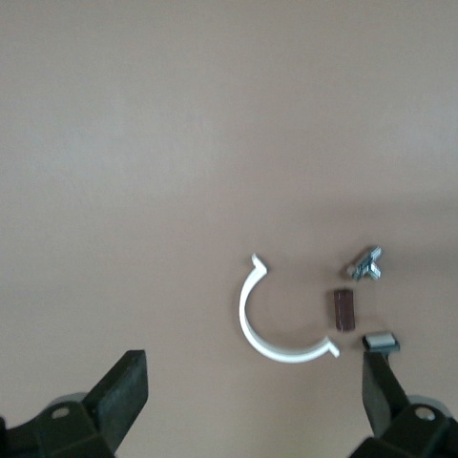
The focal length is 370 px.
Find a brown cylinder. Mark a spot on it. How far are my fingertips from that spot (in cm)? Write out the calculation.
Where the fingertips would meet: pixel (254, 372), depth ≈ 16.4 cm
Brown cylinder: pixel (343, 296), depth ≈ 54.9 cm
Ahead = object depth - fingertip depth = 54.9 - 16.4 = 38.5 cm
Right of the fingertips ≈ 10.8 cm
Down from the fingertips ≈ 3.1 cm
Total distance = √(ahead² + right² + down²) = √(38.5² + 10.8² + 3.1²) = 40.1 cm
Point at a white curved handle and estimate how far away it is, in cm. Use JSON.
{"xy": [284, 355], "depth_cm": 56.3}
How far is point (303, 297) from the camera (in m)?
0.570
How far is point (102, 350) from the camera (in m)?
0.562
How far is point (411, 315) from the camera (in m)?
0.586
